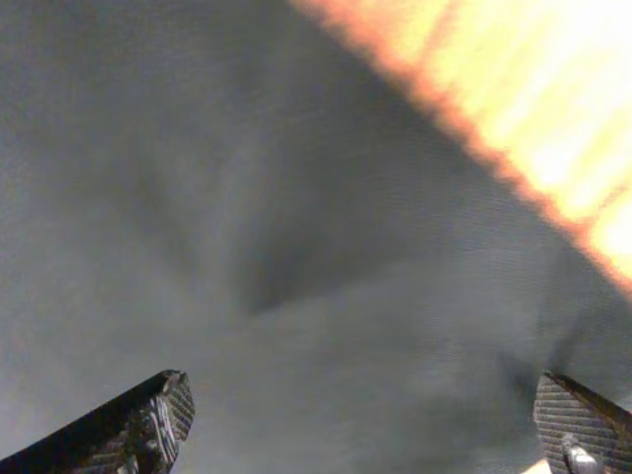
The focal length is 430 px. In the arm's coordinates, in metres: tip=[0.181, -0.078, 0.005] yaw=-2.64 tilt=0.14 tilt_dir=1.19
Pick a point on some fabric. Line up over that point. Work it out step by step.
Fabric: at (614, 99)
Going straight down, the gripper lands at: (370, 335)
Offset right in the image ≈ 0.043 m
Offset up in the image ≈ 0.062 m
Image right, in the arm's axes = (cos(yaw), sin(yaw)) = (cos(-2.64), sin(-2.64)) = (-0.877, -0.481)
Image up, in the arm's axes = (-sin(yaw), cos(yaw)) = (0.481, -0.877)
Move = offset right × image right + offset up × image up = 0.043 × (-0.877, -0.481) + 0.062 × (0.481, -0.877) = (-0.008, -0.075) m
New position = tip + move = (0.181, -0.078) + (-0.008, -0.075) = (0.173, -0.153) m
Length of the move = √((-0.008)² + (-0.075)²) = 0.075 m
Lined up already (within 0.02 m)? 0.075 ≥ 0.02, so no
